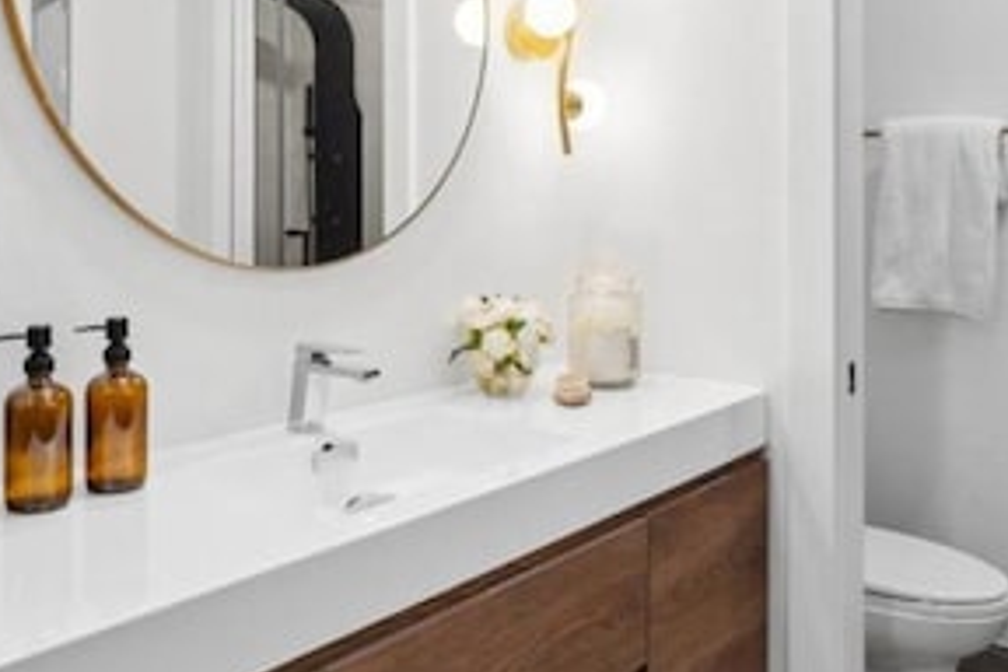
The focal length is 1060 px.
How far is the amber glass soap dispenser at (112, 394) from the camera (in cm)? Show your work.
Opposite edges: (117, 314), (117, 494)
True size ≈ 23.1 cm
Apparent size = 494 - 314 = 180 px
Depth = focal length · true size / apparent size = 1060 · 23.1 / 180 = 136.0 cm
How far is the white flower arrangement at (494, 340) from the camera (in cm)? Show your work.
Opposite edges: (451, 346), (548, 346)
True size ≈ 17.9 cm
Apparent size = 548 - 451 = 97 px
Depth = focal length · true size / apparent size = 1060 · 17.9 / 97 = 195.6 cm
